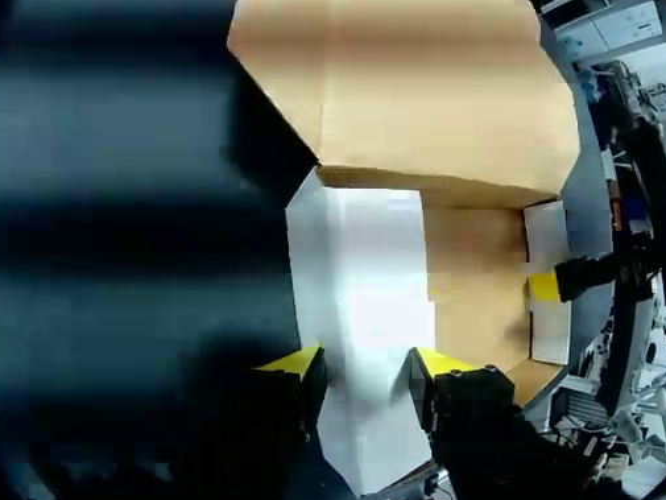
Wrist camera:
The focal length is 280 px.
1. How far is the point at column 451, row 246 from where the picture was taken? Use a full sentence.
In camera coordinates, the point at column 451, row 246 has a depth of 155 mm.
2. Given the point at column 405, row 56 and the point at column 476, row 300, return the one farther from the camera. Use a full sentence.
Out of the point at column 405, row 56 and the point at column 476, row 300, the one further from the camera is the point at column 476, row 300.
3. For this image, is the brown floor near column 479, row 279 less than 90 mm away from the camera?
No
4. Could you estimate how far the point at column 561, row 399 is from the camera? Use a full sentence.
The camera depth at the point at column 561, row 399 is 1036 mm.
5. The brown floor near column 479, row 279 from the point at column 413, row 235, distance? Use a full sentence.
distance from the brown floor near column 479, row 279 to the point at column 413, row 235 is roughly 92 mm
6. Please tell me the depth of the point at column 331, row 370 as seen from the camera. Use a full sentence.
Judging by eye, the point at column 331, row 370 is 100 mm from the camera.
